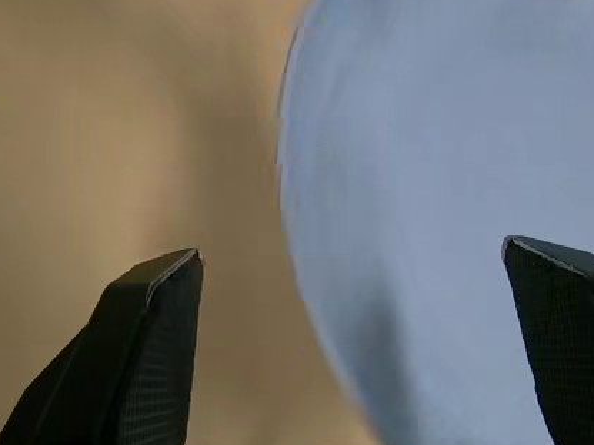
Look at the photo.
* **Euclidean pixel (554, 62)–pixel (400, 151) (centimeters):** 6.9
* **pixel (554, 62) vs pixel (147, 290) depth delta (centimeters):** 10.0
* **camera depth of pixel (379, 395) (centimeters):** 11.5
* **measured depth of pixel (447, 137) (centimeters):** 15.6
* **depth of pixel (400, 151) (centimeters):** 14.7
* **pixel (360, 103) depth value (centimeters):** 14.2
